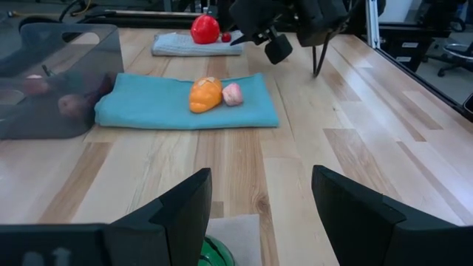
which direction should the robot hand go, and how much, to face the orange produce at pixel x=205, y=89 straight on Left by 5.6 cm, up by 0.3 cm.
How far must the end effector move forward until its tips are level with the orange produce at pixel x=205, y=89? Around 22.9 cm.
